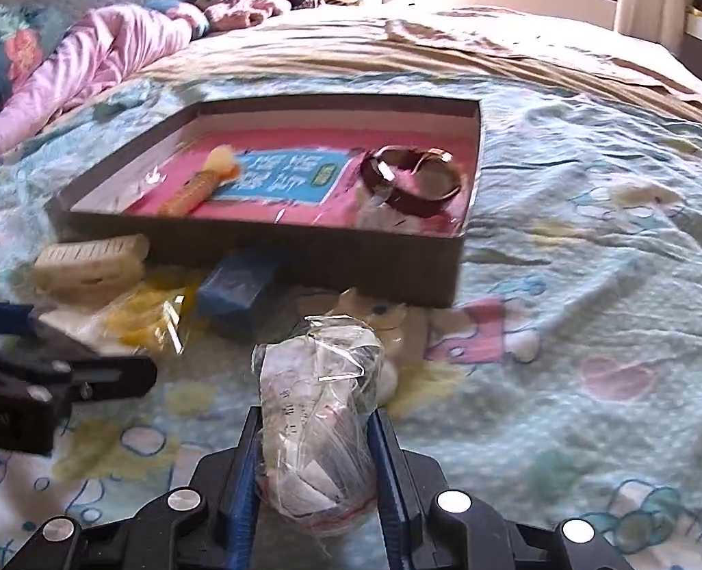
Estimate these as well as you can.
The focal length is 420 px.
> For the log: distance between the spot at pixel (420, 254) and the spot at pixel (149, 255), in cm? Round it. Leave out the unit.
17
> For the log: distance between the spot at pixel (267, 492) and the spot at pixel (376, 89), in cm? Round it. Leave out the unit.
51
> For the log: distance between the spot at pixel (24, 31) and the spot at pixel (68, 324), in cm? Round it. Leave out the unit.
81
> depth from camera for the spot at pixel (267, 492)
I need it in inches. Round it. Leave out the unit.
4
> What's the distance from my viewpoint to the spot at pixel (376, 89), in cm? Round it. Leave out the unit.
50
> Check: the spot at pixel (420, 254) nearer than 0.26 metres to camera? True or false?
true
